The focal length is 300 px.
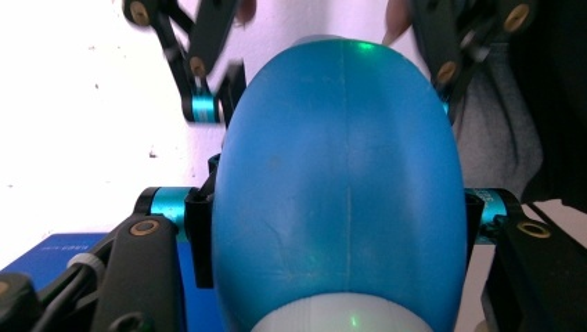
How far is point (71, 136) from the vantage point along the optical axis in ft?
0.917

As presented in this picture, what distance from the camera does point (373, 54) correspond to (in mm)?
73

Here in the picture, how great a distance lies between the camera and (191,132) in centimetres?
27.6

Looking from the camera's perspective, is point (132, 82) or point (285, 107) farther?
point (132, 82)

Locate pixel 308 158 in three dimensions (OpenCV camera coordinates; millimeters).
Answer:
(3, -2, 65)

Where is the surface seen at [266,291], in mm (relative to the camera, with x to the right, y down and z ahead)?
(-6, 26, 62)

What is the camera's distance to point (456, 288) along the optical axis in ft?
0.219

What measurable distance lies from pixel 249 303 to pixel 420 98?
6.0 centimetres

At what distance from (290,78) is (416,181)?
3.7cm

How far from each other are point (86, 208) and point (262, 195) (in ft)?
1.044

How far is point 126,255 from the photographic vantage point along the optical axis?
0.210ft

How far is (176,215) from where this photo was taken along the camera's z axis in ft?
0.281

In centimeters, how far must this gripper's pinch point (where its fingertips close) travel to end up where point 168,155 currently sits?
21.5

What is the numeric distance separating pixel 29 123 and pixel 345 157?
1.096 feet

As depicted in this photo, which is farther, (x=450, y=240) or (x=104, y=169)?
(x=104, y=169)

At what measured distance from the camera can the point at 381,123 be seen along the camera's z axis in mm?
66

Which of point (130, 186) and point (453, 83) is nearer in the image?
point (453, 83)

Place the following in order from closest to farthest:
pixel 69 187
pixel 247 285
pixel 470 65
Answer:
1. pixel 247 285
2. pixel 470 65
3. pixel 69 187

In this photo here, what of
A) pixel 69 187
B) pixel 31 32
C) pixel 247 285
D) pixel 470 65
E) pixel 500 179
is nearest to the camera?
pixel 247 285

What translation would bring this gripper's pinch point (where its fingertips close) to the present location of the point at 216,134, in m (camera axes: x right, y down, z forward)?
(-0.081, -0.036, 0.164)

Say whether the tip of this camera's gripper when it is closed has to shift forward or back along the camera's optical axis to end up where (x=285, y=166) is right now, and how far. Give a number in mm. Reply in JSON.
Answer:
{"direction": "back", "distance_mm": 48}

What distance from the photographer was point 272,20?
0.244 m

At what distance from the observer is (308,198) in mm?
63

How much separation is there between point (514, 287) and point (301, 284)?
0.045m

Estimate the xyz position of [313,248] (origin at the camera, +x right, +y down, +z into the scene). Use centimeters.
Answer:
(0.4, 1.7, 6.2)

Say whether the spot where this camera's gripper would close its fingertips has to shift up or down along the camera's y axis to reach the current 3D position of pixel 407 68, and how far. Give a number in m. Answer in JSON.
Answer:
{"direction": "up", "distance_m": 0.032}
